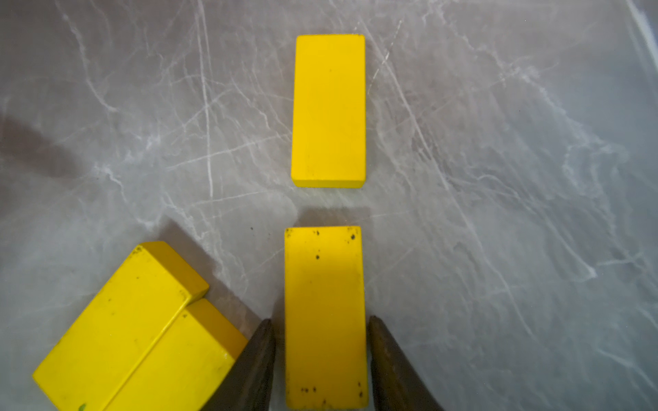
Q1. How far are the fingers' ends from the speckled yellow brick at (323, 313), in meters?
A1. 0.01

